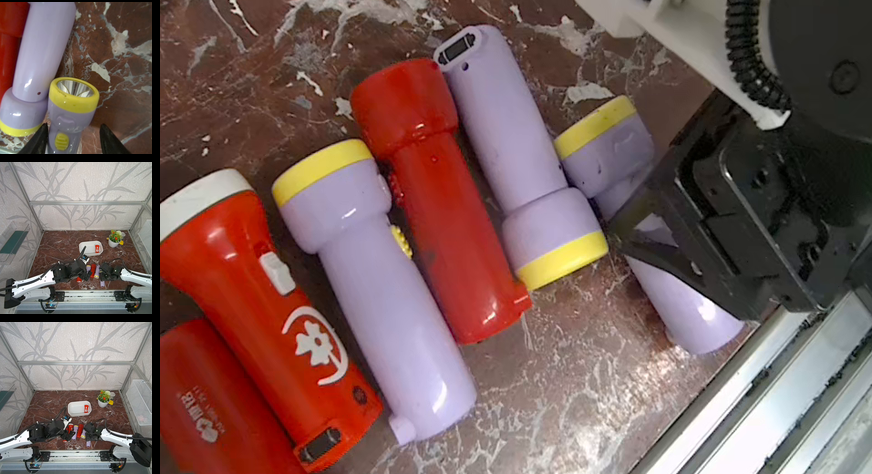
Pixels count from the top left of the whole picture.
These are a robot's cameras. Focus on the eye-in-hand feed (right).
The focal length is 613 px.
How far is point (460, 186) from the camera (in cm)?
27.6
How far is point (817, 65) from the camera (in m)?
0.128
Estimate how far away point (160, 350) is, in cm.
23.3
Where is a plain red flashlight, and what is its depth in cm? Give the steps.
Location: (441, 195)
Edges: (388, 68), (496, 334)
Size in pixels = √((496 − 388)² + (334 − 68)²) = 287 px
Physical size ≈ 12.0 cm
Distance = focal length × physical size / size in pixels = 613 × 12.0 / 287 = 25.6 cm
